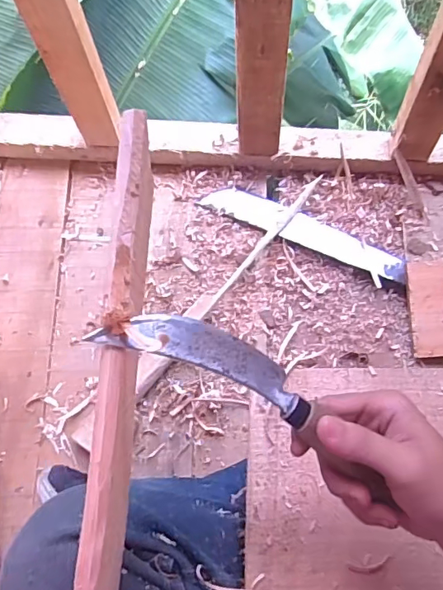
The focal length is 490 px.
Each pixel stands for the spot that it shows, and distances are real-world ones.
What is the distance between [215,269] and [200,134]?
0.601 feet

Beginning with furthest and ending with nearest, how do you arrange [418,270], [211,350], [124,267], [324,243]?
[324,243]
[418,270]
[211,350]
[124,267]

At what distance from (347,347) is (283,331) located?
83 mm

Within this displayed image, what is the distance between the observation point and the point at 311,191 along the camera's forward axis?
65.7 centimetres

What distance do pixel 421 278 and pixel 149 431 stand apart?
14.74 inches

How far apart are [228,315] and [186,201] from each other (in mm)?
169

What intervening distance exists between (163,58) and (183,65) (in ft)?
0.196

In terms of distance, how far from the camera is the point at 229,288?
2.061 feet

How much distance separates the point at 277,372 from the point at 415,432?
88mm

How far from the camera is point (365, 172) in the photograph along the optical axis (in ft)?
2.166

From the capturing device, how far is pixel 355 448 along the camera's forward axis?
257 millimetres

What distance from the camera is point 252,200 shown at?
661 mm

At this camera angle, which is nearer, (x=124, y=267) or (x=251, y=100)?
(x=124, y=267)

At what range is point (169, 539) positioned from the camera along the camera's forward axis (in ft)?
1.207

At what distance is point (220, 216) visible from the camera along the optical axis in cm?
65.9

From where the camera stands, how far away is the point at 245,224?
0.656 m

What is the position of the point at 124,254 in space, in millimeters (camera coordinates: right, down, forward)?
(-45, -19, 236)

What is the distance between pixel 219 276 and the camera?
2.092 feet

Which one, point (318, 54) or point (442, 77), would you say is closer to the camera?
point (442, 77)

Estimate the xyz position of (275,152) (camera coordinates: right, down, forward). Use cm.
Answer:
(7.2, -18.6, 63.8)

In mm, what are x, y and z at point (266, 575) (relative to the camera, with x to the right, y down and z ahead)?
(33, 207, 358)

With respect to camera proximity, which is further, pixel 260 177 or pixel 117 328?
pixel 260 177

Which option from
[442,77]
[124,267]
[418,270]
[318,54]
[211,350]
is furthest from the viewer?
[318,54]
